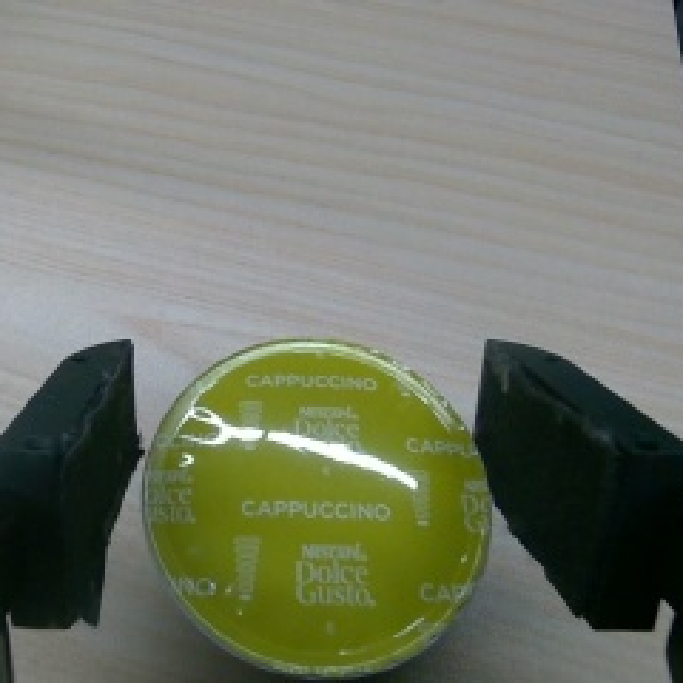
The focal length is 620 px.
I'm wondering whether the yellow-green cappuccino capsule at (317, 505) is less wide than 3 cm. no
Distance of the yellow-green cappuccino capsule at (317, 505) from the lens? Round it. 0.08 m, roughly.
